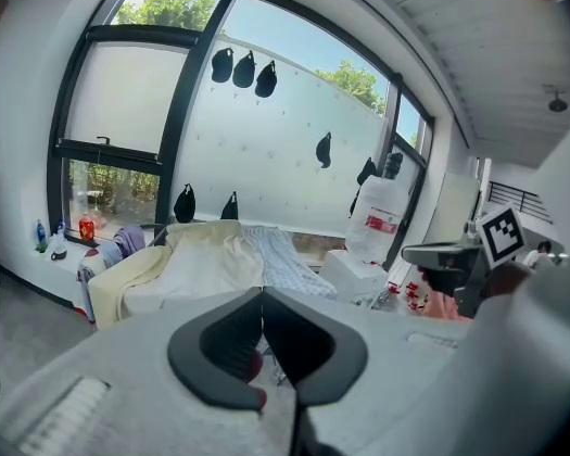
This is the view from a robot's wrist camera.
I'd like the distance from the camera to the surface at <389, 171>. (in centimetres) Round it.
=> approximately 79 centimetres
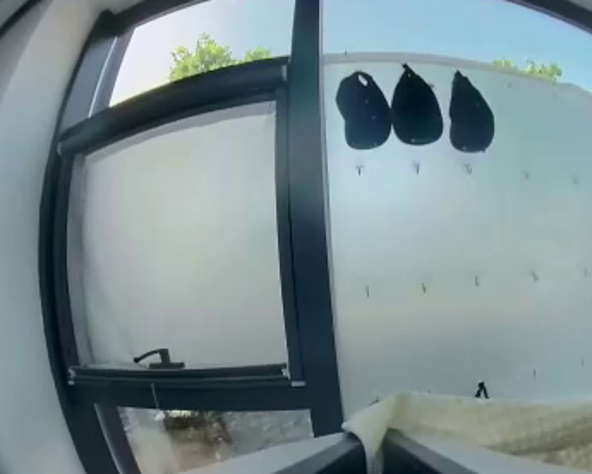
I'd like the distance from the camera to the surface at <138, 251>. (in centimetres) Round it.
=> approximately 76 centimetres
